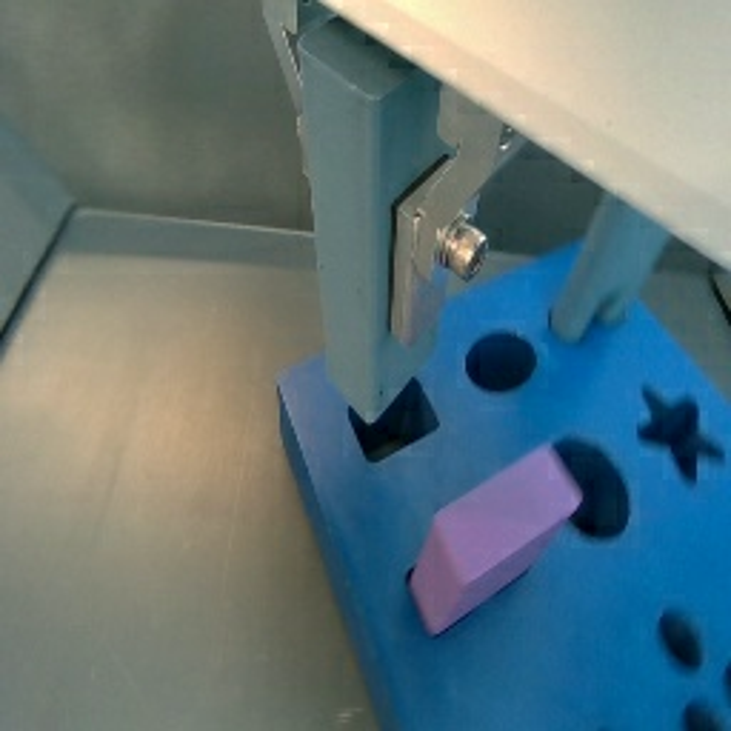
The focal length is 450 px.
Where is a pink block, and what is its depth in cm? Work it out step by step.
Pixel: (492, 535)
Endpoints: (413, 591), (570, 477)
Size in the image = √((570 − 413)² + (591 − 477)²) = 194 px
Physical size ≈ 7.0 cm
Depth = focal length × physical size ÷ size in the image = 450 × 7.0 ÷ 194 = 16.2 cm
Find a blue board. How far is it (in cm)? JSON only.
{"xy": [578, 643], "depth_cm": 18.3}
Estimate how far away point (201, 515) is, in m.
0.249
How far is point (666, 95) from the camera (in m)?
0.059
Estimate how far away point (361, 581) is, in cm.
18.9
